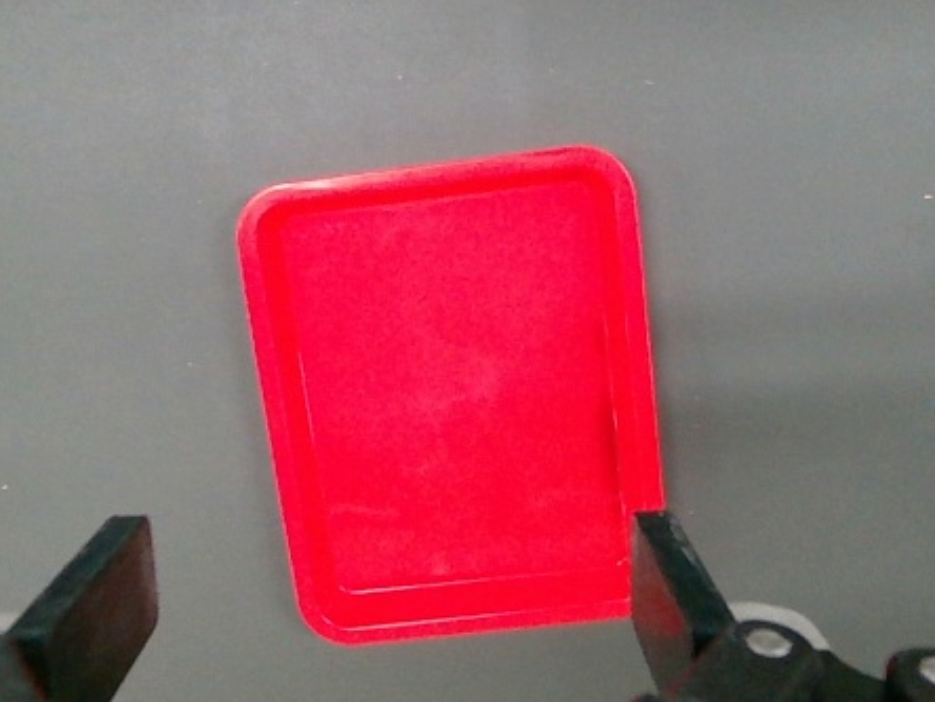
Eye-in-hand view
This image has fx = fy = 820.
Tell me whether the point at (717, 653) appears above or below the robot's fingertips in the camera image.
The point at (717, 653) appears below the robot's fingertips in the camera image.
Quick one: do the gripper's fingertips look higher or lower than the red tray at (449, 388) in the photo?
In the photo, the gripper's fingertips appear lower than the red tray at (449, 388).
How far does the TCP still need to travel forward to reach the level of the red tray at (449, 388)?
41.8 cm in the pointing direction.
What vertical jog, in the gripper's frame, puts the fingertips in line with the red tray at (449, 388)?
Move 6.9 cm down.
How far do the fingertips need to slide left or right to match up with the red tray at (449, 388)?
Should be 1.2 cm to the right.
